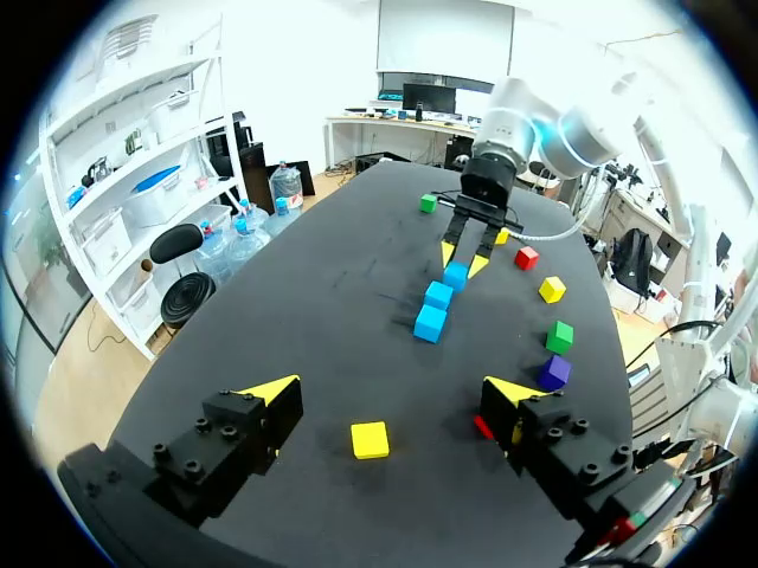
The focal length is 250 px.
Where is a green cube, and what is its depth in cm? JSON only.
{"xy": [559, 343], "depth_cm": 27.3}
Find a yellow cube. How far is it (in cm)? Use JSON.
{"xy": [370, 437], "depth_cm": 18.9}
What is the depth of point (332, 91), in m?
2.263
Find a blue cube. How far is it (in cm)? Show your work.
Pixel: (430, 322)
Endpoints: (424, 338), (434, 308)
Size in pixels = sqrt((434 - 424)^2 + (338 - 308)^2) = 32 px
Actual size ≈ 3.8 cm
Depth = focal length * actual size / size in pixels = 250 * 3.8 / 32 = 29.7 cm
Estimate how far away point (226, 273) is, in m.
1.088
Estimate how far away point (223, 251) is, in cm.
105.8
